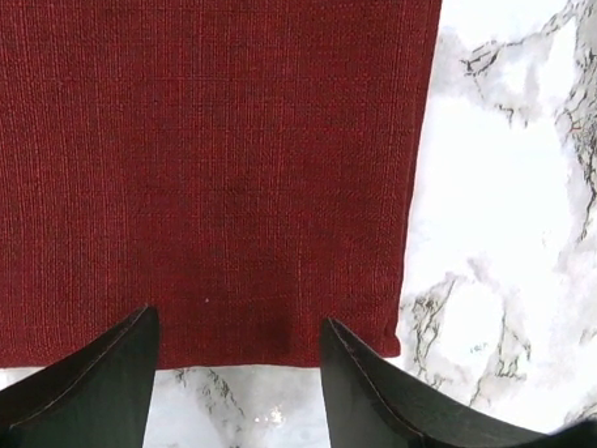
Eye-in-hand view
Q1. The cloth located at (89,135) — how far ahead of the fingertips along the approach axis?
a. 117 mm
b. 247 mm
c. 26 mm
d. 56 mm
A1. d. 56 mm

Q2. does the tool need to go right to center on the cloth
a. No
b. Yes
A2. a. No

